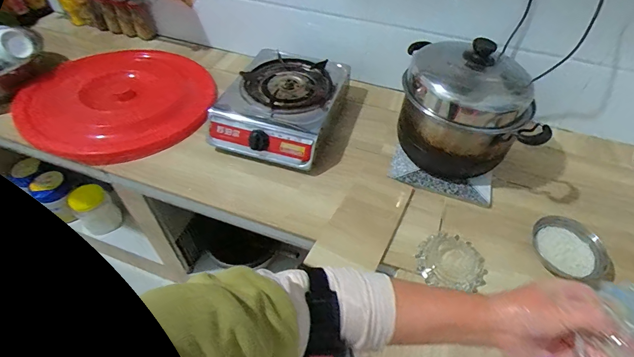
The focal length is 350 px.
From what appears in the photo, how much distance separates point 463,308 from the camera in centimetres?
34.3

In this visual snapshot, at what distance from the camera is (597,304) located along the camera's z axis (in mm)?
321

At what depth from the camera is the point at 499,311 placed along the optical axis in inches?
13.03

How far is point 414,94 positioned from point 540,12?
0.366 metres

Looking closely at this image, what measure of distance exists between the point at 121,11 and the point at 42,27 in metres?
0.540

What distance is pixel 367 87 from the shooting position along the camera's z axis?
1099 millimetres

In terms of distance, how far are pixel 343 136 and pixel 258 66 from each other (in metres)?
0.297

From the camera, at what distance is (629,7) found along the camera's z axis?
29.01 inches

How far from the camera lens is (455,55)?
77.5 cm

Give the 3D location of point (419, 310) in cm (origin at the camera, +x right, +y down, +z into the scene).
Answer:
(10.1, 13.0, 34.6)

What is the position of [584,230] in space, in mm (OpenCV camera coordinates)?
(550, 107, 716)

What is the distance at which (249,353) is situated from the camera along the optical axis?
0.750 feet

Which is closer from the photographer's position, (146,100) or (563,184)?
(563,184)

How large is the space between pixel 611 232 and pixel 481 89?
1.423 ft

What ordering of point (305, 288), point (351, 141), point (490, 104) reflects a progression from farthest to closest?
point (351, 141) → point (490, 104) → point (305, 288)

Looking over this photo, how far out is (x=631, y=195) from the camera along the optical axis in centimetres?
84.1

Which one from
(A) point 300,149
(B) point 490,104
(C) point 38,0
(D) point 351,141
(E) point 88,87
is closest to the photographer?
(B) point 490,104

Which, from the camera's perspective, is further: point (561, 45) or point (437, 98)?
point (561, 45)

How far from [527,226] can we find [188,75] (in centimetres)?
96.4

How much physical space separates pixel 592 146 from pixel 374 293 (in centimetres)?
94.8

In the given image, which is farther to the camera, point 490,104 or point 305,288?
point 490,104

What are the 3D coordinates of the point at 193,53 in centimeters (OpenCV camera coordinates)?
(-41.8, -42.2, 121.0)

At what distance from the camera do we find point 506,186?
838mm
